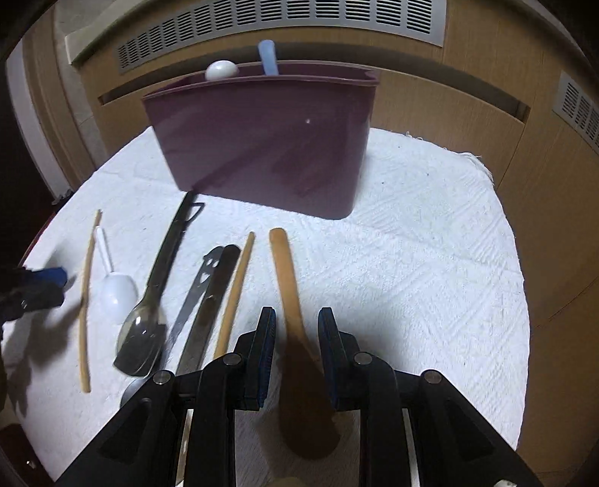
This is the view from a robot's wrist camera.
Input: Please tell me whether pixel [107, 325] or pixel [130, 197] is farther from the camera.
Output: pixel [130, 197]
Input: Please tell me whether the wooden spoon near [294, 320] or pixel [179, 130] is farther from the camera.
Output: pixel [179, 130]
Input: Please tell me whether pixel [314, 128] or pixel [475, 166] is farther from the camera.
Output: pixel [475, 166]
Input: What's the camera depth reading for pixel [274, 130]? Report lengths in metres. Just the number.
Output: 0.134
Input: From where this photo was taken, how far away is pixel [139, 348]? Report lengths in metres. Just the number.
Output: 0.105
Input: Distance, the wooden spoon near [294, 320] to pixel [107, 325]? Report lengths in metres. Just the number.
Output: 0.141
